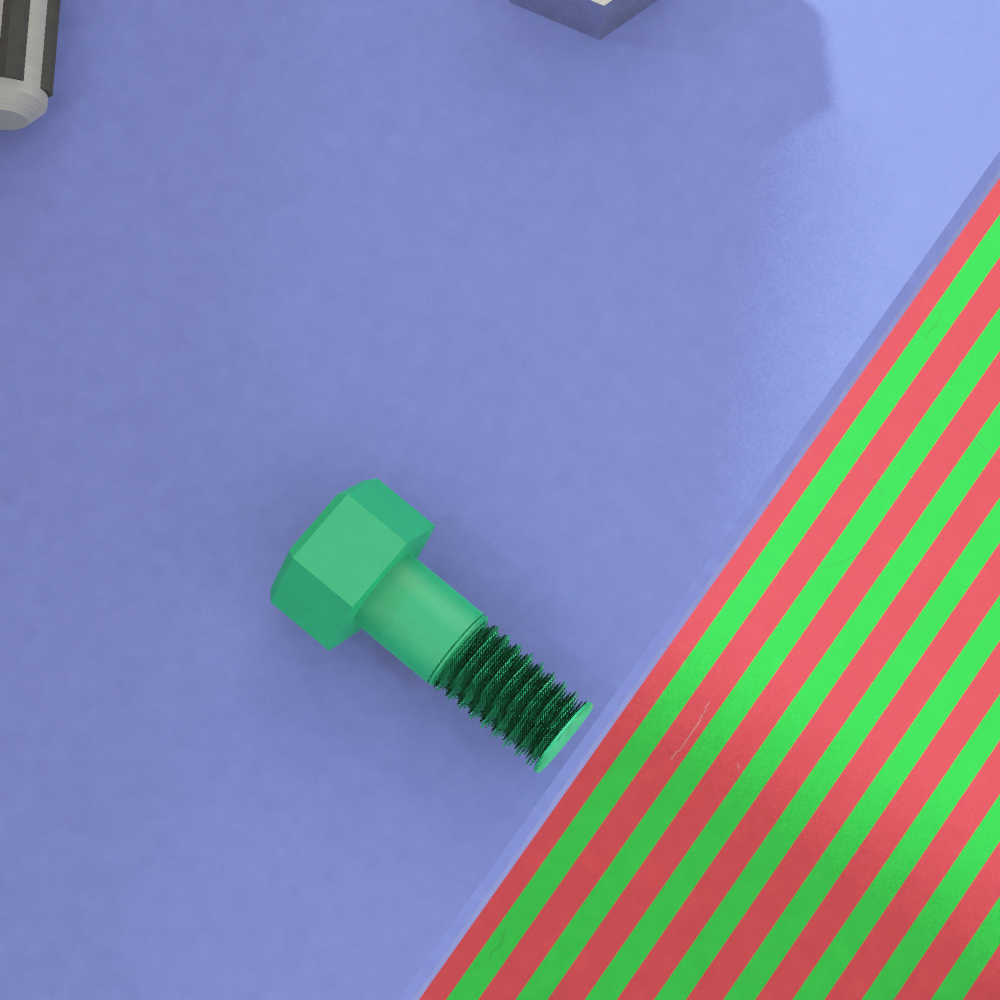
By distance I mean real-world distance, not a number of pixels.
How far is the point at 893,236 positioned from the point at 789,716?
0.65m

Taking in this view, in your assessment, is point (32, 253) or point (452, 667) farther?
point (32, 253)

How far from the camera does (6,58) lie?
0.49 meters

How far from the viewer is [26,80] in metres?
0.49

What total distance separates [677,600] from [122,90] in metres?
0.14

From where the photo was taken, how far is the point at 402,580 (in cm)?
46.7

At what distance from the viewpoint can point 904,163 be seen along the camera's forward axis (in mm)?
504

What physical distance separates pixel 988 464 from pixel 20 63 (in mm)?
731

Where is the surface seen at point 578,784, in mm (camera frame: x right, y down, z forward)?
(33, 118, 1125)

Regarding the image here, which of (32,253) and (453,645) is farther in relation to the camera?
(32,253)

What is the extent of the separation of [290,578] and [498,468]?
4.8 cm

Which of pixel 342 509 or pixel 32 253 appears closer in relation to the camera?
pixel 342 509

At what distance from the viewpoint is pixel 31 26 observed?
1.613ft

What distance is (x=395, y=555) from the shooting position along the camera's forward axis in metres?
0.46

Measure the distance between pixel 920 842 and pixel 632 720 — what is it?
12.9cm

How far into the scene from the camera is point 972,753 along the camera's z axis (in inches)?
44.45

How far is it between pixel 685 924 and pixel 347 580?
2.229ft

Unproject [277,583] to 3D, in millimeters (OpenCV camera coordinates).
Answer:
(-39, 14, 470)

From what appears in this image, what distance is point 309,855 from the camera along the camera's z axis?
0.48m

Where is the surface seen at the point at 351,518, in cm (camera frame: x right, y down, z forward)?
(-2.5, 0.3, 46.3)

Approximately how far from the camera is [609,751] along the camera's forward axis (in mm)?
1128
